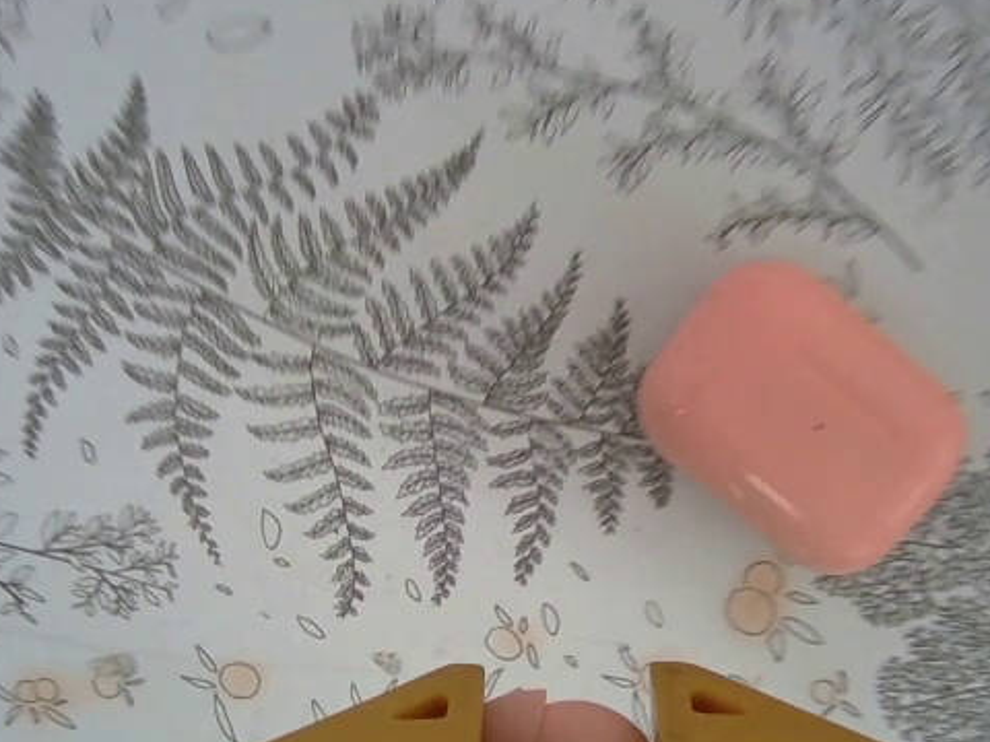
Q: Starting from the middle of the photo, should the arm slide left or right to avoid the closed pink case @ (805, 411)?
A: Left
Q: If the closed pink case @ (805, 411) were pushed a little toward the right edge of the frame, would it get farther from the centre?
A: Yes
